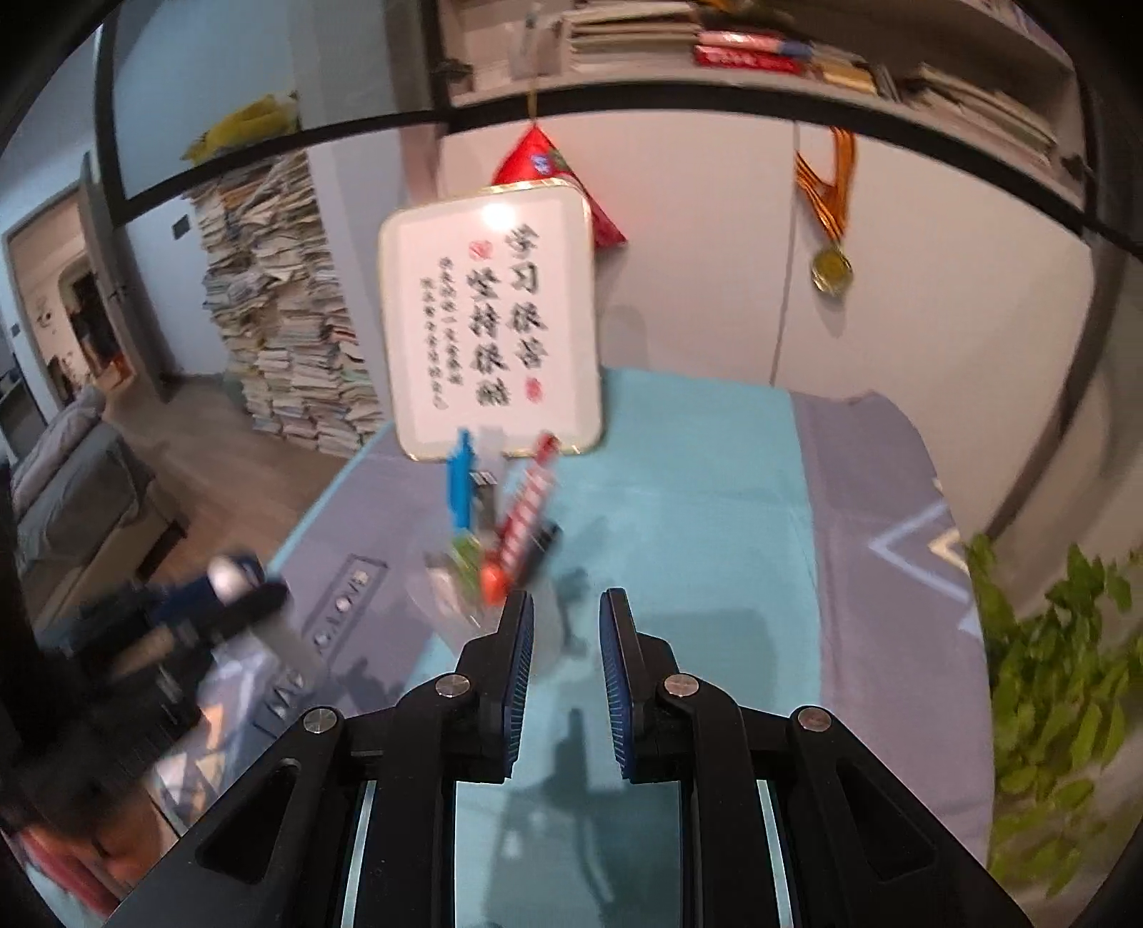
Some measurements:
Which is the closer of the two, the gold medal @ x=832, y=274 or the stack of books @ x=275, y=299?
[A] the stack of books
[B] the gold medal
[B]
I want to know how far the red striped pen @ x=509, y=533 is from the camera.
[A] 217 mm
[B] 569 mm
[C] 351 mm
[A]
